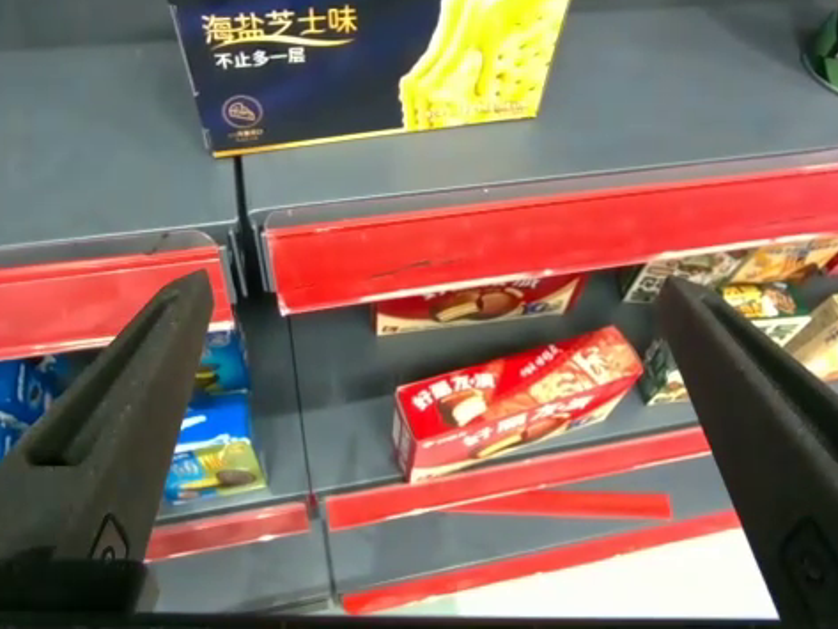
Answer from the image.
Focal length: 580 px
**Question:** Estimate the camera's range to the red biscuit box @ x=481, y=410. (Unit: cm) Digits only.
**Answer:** 50

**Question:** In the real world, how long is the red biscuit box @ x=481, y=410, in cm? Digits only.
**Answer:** 23

